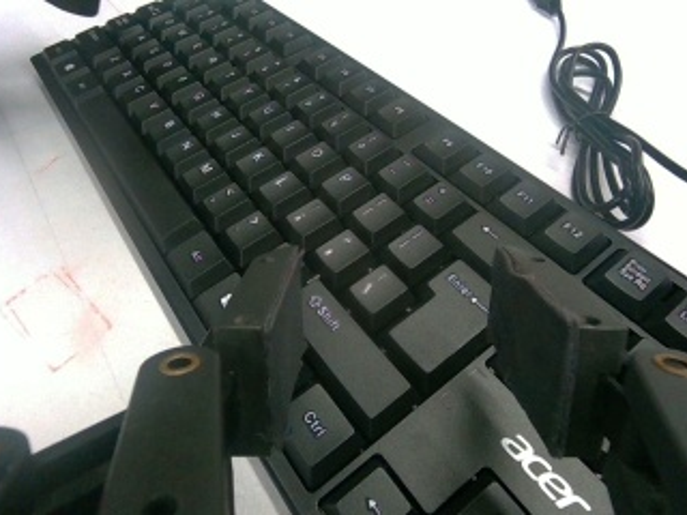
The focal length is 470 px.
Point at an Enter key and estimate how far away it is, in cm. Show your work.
Position in the image: (436, 340)
Endpoints: (424, 307), (473, 355)
Size in the image = √((473 - 424)² + (355 - 307)²) = 69 px
Physical size ≈ 1.9 cm
Depth = focal length · physical size / size in the image = 470 · 1.9 / 69 = 12.9 cm
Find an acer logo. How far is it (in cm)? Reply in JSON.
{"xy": [554, 486], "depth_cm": 11.0}
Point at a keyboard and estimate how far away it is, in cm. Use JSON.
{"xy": [260, 146], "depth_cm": 18.9}
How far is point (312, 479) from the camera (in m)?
0.115
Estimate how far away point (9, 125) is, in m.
0.248
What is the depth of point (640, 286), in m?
0.133
